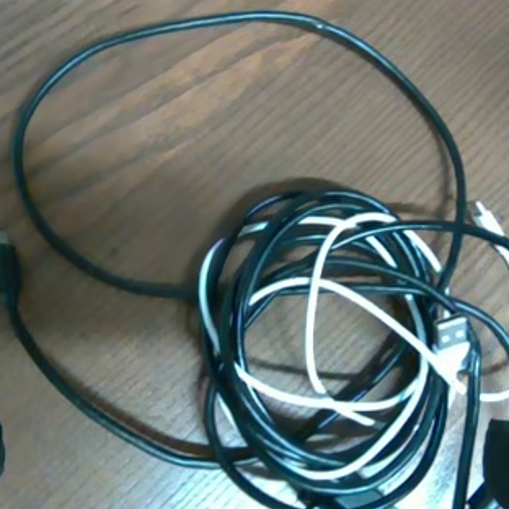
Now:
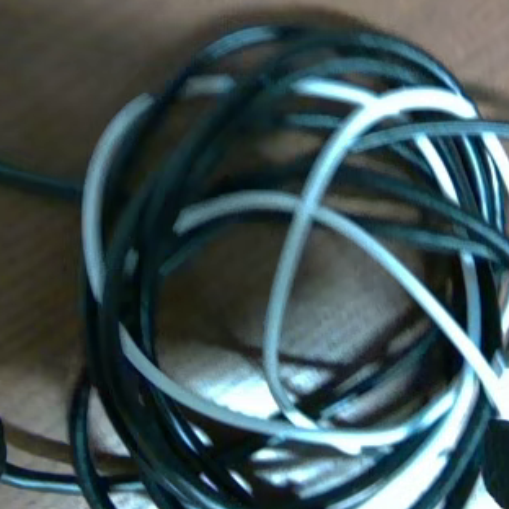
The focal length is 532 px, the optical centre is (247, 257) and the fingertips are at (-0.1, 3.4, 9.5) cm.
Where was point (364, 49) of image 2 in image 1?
[331, 197]
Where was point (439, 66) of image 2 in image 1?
[372, 198]
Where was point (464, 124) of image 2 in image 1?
[390, 226]
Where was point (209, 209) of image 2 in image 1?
[264, 290]
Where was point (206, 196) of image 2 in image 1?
[261, 284]
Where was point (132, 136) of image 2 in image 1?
[218, 260]
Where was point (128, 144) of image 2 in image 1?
[217, 265]
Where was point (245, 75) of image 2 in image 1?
[273, 219]
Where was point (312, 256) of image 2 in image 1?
[323, 311]
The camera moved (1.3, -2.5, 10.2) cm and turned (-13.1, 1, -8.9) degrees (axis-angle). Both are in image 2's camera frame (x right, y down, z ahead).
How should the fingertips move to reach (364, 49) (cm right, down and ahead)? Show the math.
Same point in image 1: (331, 197)
Lens distortion: small
Without the rotation = (331, 197) rotated by (13.1, -1, 8.9) degrees = (344, 83)
Parallax in y = 83 - 49 = 34 px
Pixels from centre = 83 - 257 = -174 px
Depth = (focal length * move down - pixels from centre * move ahead) / parallax = (532 * (-2.5) - (-174) * 10.2) / 34 = (-1330 - (-1774.8)) / 34 = 444.8 / 34 = 13.1 cm
Right of the camera = (x - centre x) * depth / focal length = (364 - 247) * 13.1 / 532 = 2.9 cm
Down from the camera = (y - centre y) * depth / focal length = (49 - 257) * 13.1 / 532 = -5.1 cm
Offset = (right, down, depth) - fingertips = (2.9, -5.1, 13.1) - (-0.1, 3.4, 9.5) = (3.0, -8.5, 3.6) cm
Between the fingers? no
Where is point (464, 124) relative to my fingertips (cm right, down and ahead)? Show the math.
Same point in image 1: (390, 226)
Lens distortion: small
Without the rotation = (390, 226) rotated by (13.1, -1, 8.9) degrees = (398, 124)
Parallax in x = 398 - 464 = -66 px
Pixels from centre = 398 - 247 = 151 px
Depth = (focal length * move right - pixels from centre * move ahead) / parallax = (532 * 1.3 - 151 * 10.2) / (-66) = (691.6 - 1540.2) / (-66) = -848.6 / (-66) = 12.9 cm
Right of the camera = (x - centre x) * depth / focal length = (464 - 247) * 12.9 / 532 = 5.3 cm
Down from the camera = (y - centre y) * depth / focal length = (124 - 257) * 12.9 / 532 = -3.2 cm
Offset = (right, down, depth) - fingertips = (5.3, -3.2, 12.9) - (-0.1, 3.4, 9.5) = (5.4, -6.6, 3.4) cm
Between the fingers? no
